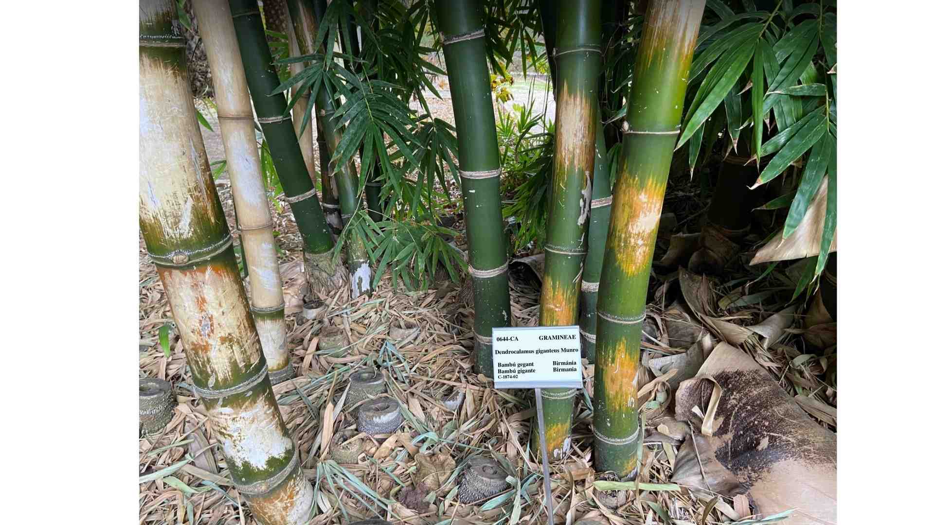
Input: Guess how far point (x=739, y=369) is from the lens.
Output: about 166.3 centimeters
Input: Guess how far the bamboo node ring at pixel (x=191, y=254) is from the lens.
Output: about 108.2 centimeters
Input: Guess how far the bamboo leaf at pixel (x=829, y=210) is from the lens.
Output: about 126.4 centimeters
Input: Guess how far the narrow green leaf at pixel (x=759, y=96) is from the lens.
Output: about 119.2 centimeters
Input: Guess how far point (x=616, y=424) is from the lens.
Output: about 148.0 centimeters
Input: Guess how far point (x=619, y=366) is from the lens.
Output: about 142.4 centimeters
